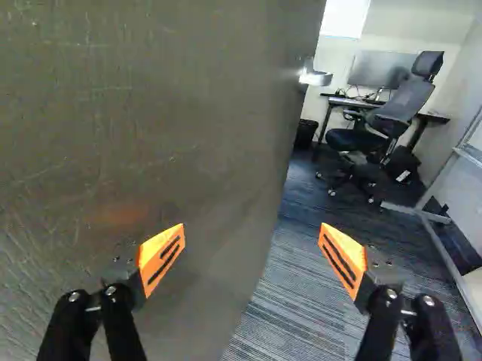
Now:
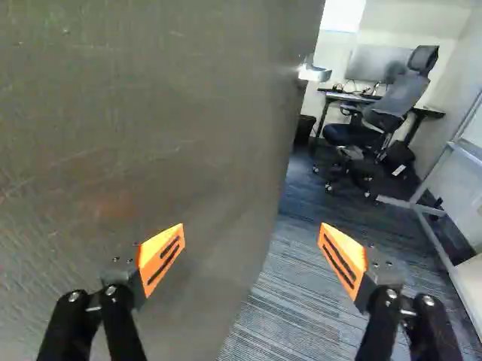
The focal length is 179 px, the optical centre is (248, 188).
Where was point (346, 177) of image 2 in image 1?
[349, 183]
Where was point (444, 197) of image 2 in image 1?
[450, 204]
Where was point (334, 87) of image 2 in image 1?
[337, 92]
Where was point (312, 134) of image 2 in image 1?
[315, 139]
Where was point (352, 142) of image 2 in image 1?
[355, 147]
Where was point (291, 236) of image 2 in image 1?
[294, 243]
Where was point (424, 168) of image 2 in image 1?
[429, 174]
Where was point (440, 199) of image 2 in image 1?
[445, 206]
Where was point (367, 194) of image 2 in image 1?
[370, 200]
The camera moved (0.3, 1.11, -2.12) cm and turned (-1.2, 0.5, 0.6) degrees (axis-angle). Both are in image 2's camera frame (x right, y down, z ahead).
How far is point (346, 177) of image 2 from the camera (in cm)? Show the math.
Same point in image 1: (349, 183)
Lens distortion: small
Corrected for the turn = (349, 183) rotated by (1.2, -0.5, -0.6) degrees = (347, 178)
Shift in x = 347 − 346 = 1 px, too small to triangulate
Estimated depth ≈ 201.6 cm
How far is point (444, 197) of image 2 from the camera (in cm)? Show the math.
Same point in image 1: (450, 204)
Lens distortion: too large to triangulate
Estimated depth ≈ 156.7 cm
